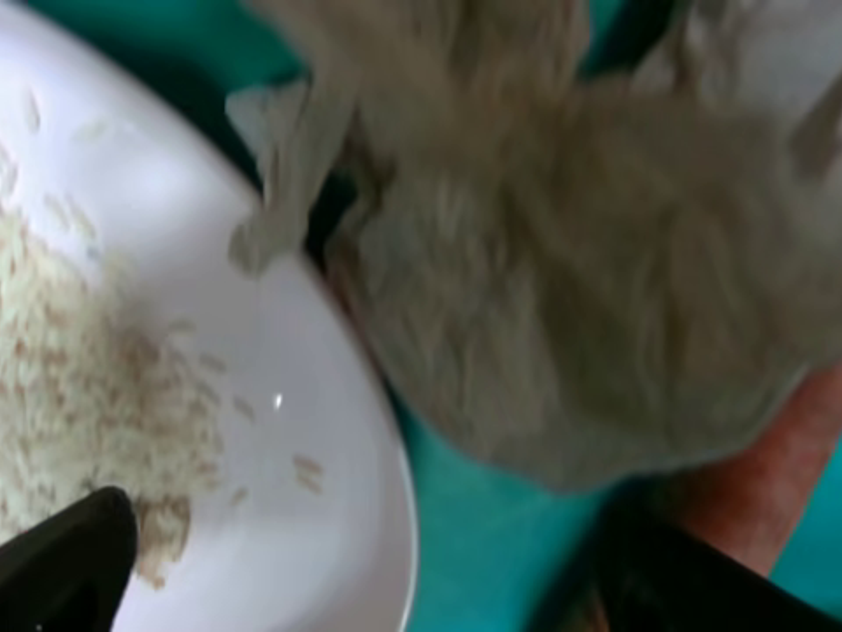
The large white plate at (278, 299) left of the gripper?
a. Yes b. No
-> a
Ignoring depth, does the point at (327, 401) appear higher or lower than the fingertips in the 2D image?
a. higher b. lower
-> a
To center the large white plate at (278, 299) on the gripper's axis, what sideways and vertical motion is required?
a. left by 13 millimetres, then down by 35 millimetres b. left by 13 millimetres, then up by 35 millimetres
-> b
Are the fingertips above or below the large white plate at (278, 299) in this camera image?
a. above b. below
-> b
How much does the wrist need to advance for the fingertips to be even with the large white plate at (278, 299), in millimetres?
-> 12 millimetres.
